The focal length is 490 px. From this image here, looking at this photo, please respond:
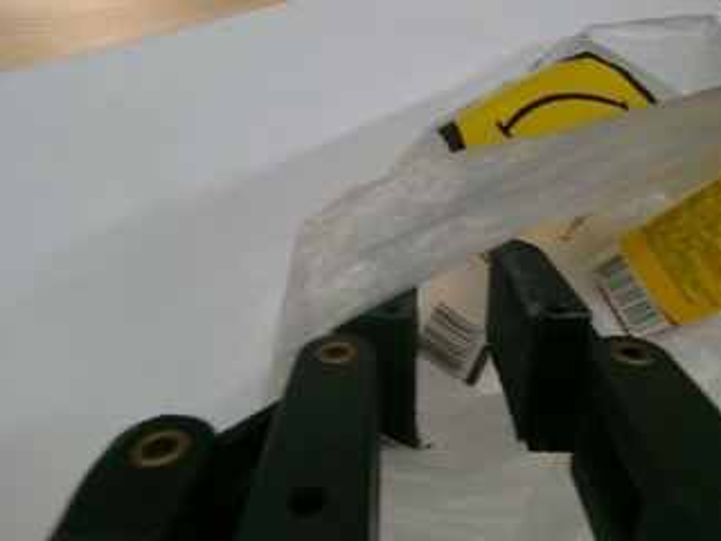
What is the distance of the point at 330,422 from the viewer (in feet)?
0.200

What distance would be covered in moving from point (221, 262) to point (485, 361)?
0.338 ft

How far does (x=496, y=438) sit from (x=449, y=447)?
0.059ft

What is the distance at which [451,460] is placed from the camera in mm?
164

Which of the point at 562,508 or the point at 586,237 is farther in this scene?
the point at 586,237

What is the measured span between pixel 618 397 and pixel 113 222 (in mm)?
172

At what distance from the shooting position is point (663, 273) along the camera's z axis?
0.567ft

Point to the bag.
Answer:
(602, 158)

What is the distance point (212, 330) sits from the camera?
170 millimetres

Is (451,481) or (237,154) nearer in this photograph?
(451,481)

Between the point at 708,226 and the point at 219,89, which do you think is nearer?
the point at 708,226

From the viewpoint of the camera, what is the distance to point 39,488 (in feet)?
0.472

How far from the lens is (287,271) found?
0.184 m

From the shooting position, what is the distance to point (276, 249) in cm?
18.6

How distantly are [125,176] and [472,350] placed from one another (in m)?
0.144

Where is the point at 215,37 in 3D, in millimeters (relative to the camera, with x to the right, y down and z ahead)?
(-64, -104, 224)

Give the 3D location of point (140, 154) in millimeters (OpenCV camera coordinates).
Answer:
(-83, -44, 192)

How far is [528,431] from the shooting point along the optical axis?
0.262 feet
